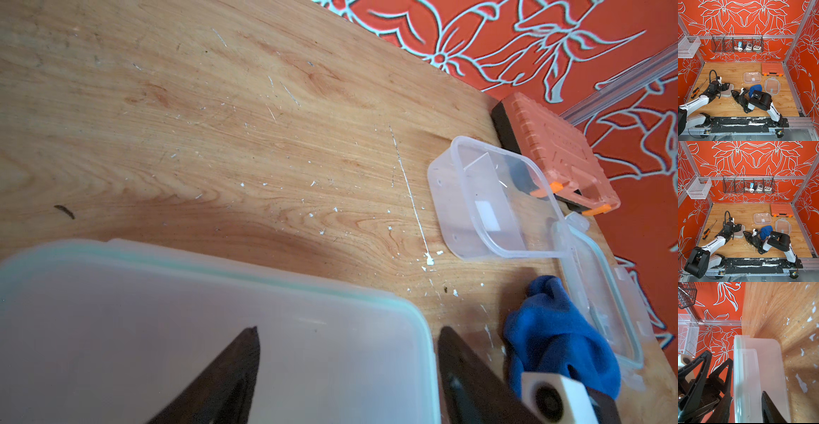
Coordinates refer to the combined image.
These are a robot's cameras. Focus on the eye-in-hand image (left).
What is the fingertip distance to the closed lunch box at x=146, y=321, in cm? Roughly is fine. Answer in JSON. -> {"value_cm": 13}
